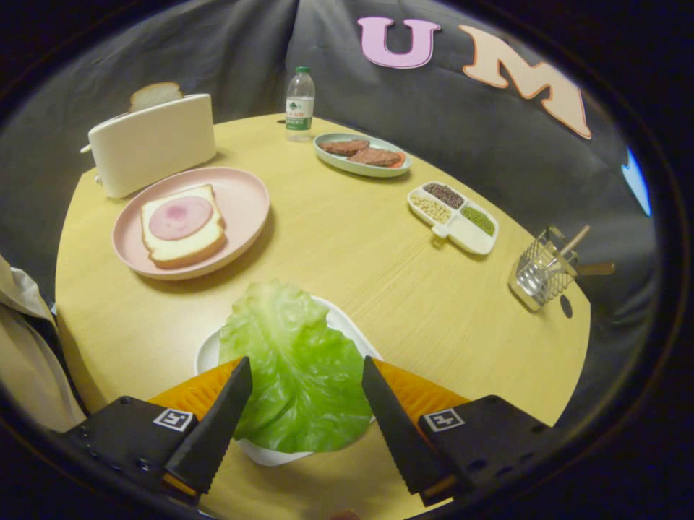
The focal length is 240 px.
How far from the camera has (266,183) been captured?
1.136 ft

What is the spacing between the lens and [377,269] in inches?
10.65

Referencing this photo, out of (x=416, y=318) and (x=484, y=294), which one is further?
(x=484, y=294)

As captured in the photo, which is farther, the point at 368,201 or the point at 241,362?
the point at 368,201

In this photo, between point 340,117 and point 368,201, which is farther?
point 340,117

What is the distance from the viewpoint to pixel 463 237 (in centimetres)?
32.1

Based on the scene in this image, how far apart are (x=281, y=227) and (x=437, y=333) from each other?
0.759 feet

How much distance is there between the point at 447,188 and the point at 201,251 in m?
0.420

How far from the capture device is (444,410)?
0.230ft

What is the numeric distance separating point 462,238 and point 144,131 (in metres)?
0.512

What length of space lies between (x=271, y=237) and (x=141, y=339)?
0.650ft

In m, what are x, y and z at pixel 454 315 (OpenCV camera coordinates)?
(0.127, 0.071, 0.249)

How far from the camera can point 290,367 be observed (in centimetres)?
13.9

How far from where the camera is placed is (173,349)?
0.509ft

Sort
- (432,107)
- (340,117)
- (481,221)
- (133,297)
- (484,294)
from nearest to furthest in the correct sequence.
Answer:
(133,297) → (484,294) → (481,221) → (432,107) → (340,117)

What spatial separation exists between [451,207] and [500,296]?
0.182 metres

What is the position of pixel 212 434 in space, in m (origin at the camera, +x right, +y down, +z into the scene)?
(-0.050, 0.079, 0.056)

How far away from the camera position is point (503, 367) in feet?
0.692

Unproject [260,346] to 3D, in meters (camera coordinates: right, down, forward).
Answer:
(-0.060, 0.070, 0.149)

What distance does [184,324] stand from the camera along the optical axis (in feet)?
0.574

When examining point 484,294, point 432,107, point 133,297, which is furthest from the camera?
point 432,107

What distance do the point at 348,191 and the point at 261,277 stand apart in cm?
21.9

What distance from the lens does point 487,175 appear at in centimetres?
49.1
